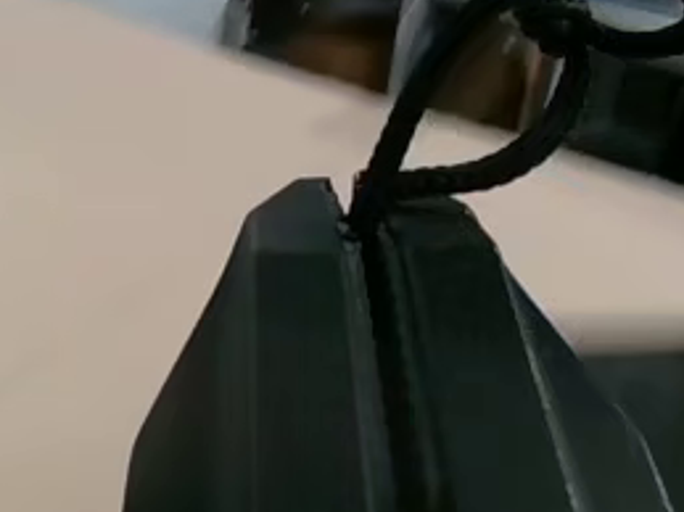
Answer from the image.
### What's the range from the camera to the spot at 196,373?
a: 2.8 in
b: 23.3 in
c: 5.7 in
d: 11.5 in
a: 2.8 in

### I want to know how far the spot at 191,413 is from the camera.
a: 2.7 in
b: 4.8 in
a: 2.7 in

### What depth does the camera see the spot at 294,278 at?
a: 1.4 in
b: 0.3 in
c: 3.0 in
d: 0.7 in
c: 3.0 in

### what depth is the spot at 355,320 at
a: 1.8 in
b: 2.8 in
b: 2.8 in

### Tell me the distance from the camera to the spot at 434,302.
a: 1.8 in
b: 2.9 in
b: 2.9 in

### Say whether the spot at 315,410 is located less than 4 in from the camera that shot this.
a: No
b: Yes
b: Yes

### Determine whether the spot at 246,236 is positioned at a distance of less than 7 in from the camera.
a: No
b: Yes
b: Yes

